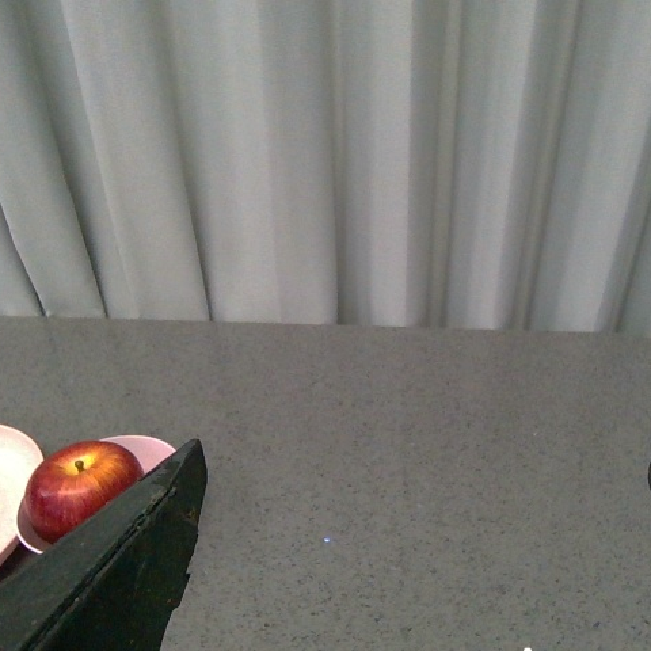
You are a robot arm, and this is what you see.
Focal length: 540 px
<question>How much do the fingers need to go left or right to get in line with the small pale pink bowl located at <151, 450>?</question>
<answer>left 199 mm</answer>
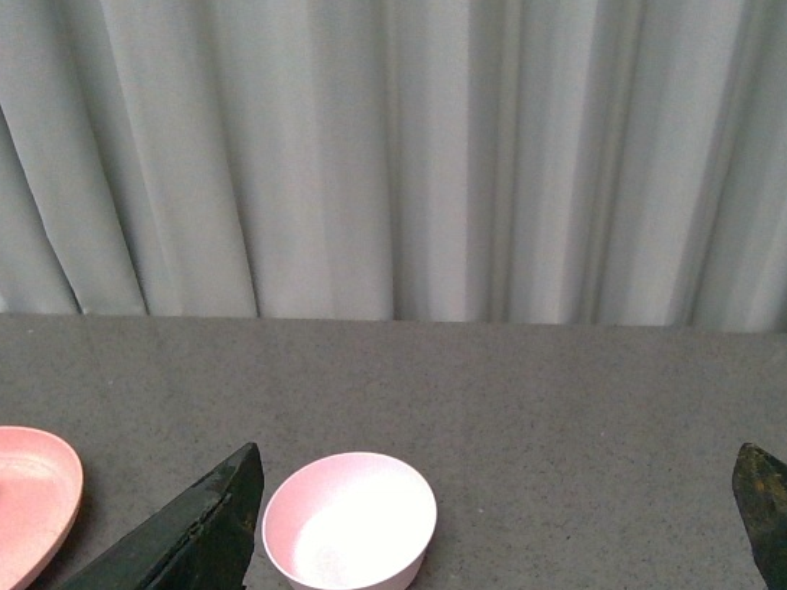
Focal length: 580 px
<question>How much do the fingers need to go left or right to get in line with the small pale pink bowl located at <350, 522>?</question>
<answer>left 80 mm</answer>
